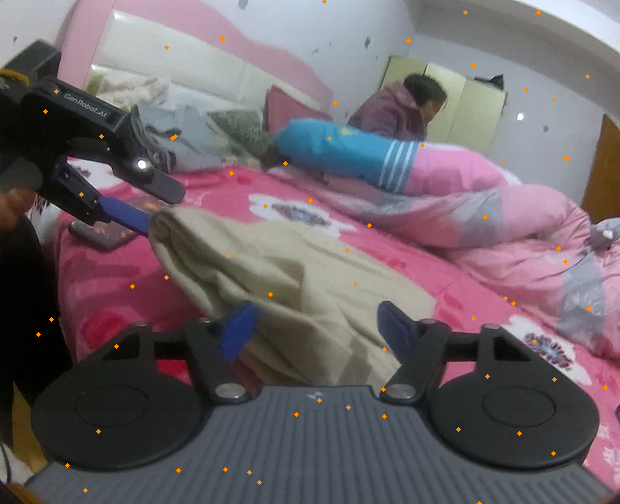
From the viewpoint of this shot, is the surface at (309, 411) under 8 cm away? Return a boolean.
True

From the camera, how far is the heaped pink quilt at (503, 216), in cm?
Somewhere near 66.7 cm.

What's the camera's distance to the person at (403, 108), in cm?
Its depth is about 107.9 cm.

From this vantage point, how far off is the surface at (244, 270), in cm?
The depth is 16.3 cm.

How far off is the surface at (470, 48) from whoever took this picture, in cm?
The depth is 208.1 cm.

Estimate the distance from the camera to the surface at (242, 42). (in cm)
Roughly 98.0 cm.

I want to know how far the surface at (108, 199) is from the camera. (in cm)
The surface at (108, 199) sits about 19.5 cm away.

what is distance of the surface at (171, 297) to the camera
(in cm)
It's about 22.6 cm away.

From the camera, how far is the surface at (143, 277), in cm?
Roughly 23.5 cm from the viewpoint.

